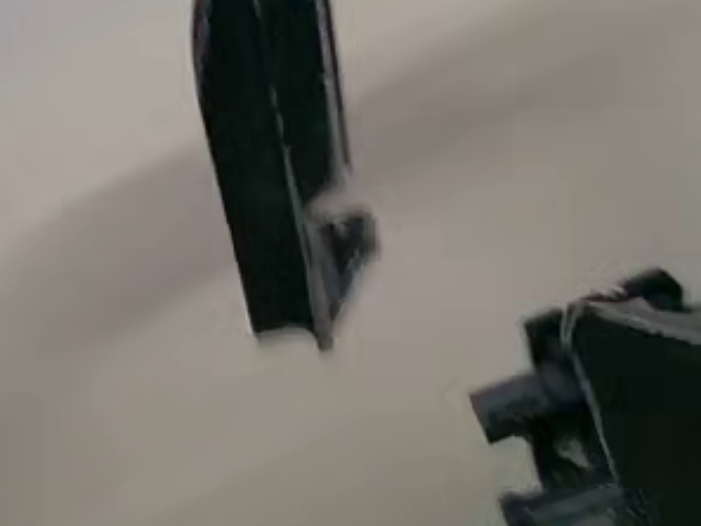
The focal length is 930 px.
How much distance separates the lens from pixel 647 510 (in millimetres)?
97

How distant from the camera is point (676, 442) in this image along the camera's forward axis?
0.091m

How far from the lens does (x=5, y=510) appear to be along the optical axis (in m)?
0.306

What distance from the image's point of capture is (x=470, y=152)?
353 millimetres
